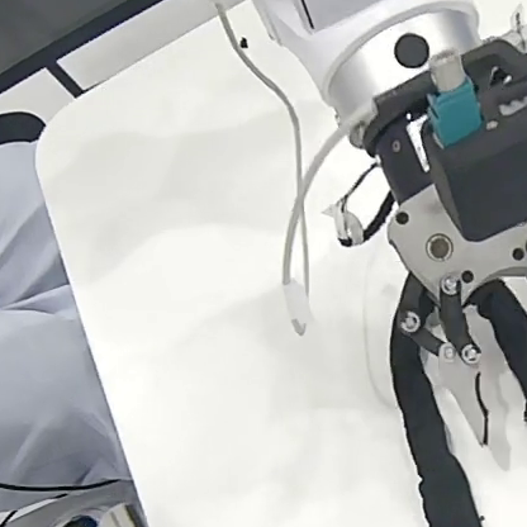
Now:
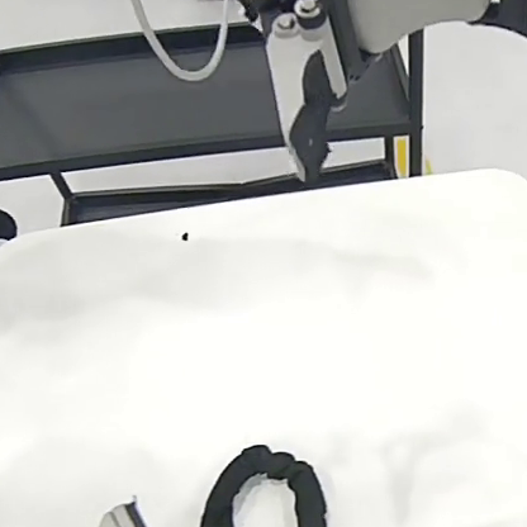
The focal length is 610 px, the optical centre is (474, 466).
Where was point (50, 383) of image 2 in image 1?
[158, 271]
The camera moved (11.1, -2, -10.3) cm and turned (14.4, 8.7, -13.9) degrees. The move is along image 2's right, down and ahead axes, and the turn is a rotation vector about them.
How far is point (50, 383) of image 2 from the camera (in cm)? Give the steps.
In image 1: (158, 271)
Lens distortion: too large to triangulate
Depth ≈ 55.3 cm
